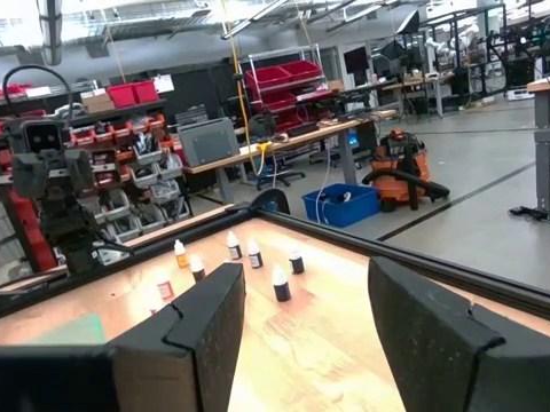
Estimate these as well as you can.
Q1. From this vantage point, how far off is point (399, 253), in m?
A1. roughly 0.491 m

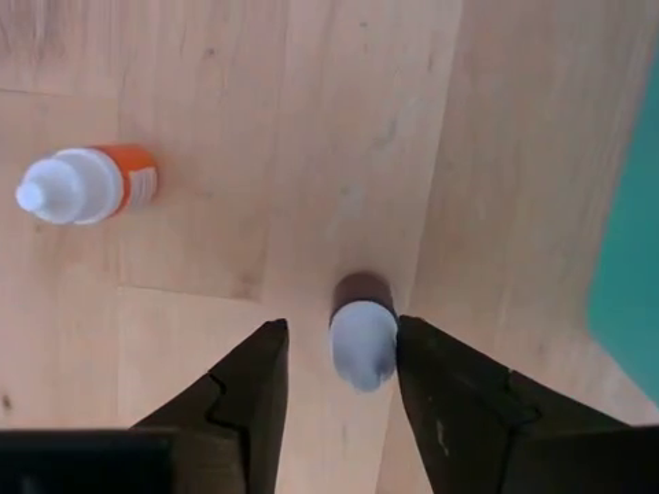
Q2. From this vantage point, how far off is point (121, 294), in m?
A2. roughly 0.135 m

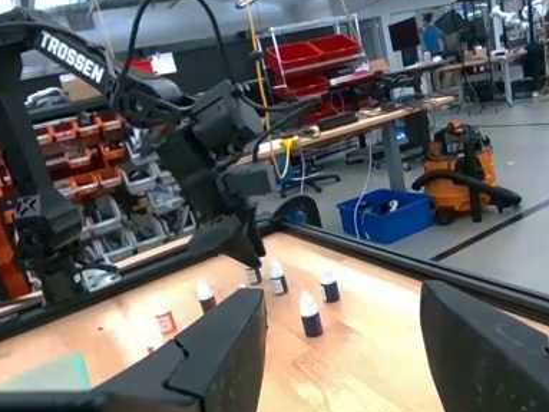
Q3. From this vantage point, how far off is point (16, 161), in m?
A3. roughly 0.653 m

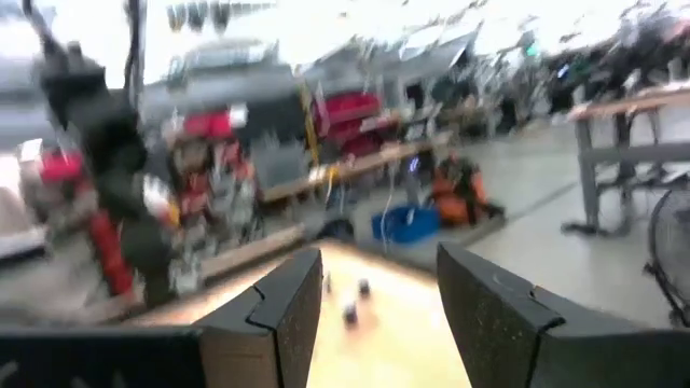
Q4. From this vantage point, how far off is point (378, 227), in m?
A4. roughly 3.030 m

